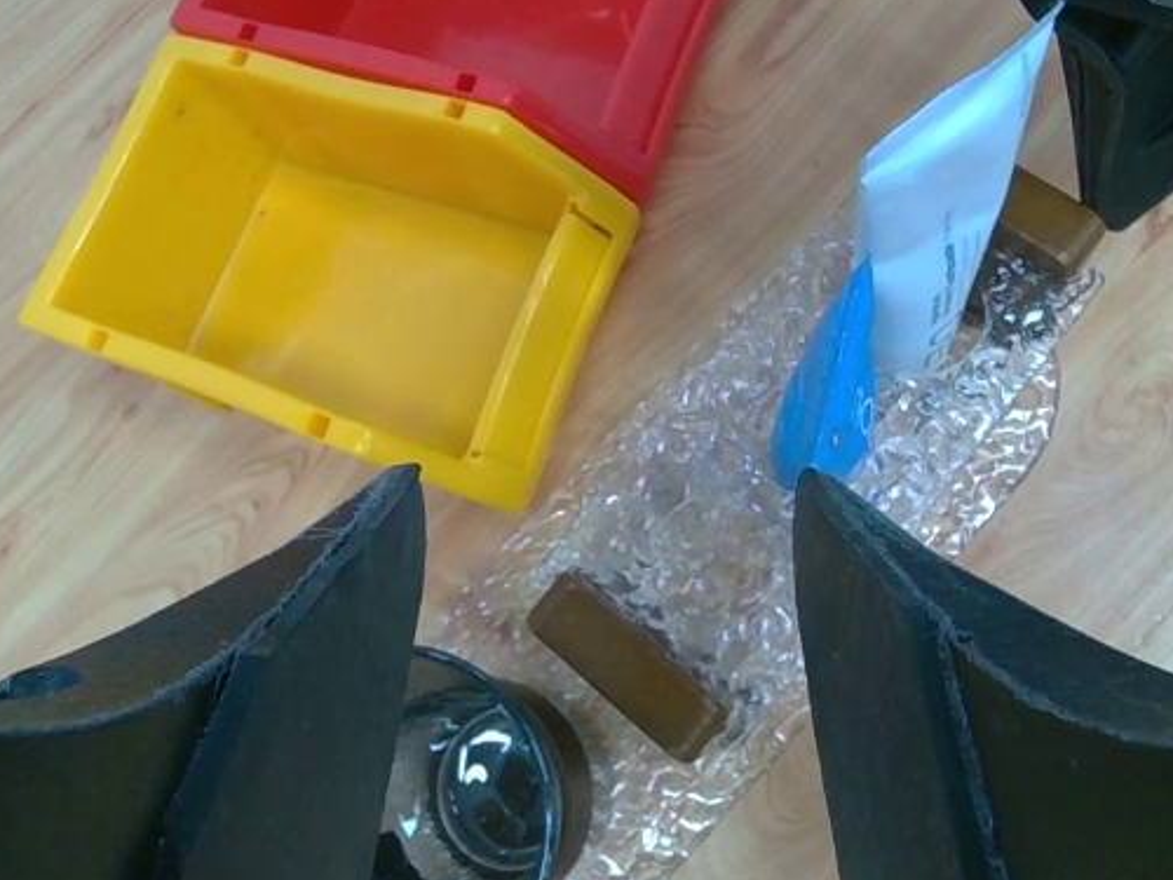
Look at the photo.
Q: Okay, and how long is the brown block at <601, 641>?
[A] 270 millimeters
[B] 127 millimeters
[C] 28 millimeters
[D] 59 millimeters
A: D
